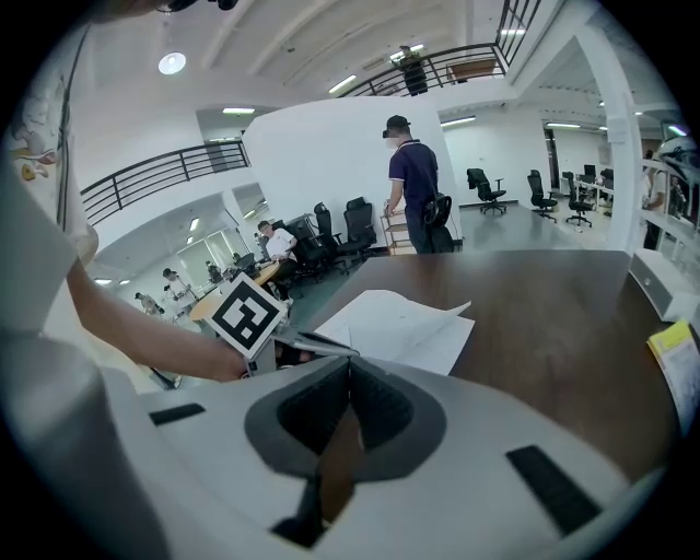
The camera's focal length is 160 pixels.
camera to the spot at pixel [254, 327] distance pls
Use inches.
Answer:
6 in, roughly.
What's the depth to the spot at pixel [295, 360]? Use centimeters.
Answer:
Estimated at 18 cm.
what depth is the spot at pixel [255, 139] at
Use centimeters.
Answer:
Somewhere near 297 cm.
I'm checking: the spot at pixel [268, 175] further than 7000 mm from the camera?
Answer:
no
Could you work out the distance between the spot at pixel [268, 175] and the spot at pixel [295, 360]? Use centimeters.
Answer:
Around 452 cm, point to point.
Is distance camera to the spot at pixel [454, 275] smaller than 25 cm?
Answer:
no
